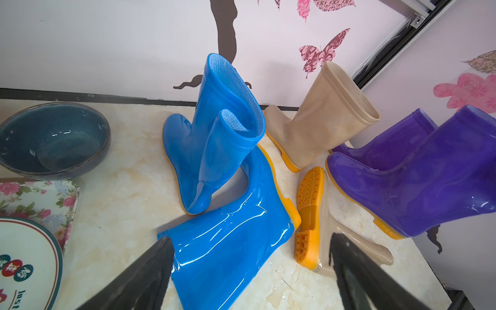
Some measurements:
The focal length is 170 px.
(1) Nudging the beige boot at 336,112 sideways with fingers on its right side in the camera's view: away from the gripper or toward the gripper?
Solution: Toward the gripper
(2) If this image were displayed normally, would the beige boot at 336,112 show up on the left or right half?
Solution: Right
